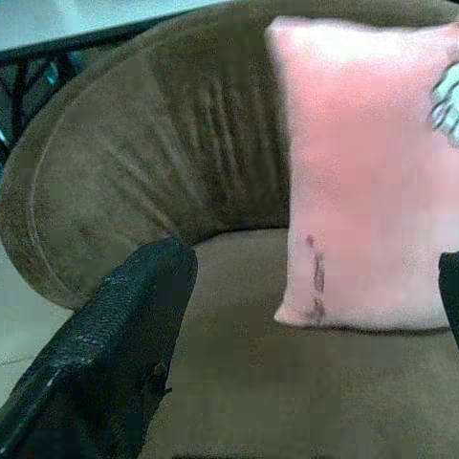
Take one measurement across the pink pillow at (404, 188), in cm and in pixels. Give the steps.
Physical size ≈ 34.8 cm
Endpoints: (403, 28), (406, 328)
Size in the image = √((406 − 403)² + (328 − 28)²) = 300 px
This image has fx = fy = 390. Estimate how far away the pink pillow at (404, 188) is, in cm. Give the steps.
Distance = focal length × physical size / size in the image = 390 × 34.8 / 300 = 45.2 cm
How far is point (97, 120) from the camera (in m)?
0.603
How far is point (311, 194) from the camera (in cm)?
45.7
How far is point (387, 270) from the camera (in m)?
0.467
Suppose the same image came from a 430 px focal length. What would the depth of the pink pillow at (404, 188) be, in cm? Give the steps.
Distance = focal length × physical size / size in the image = 430 × 34.8 / 300 = 49.9 cm
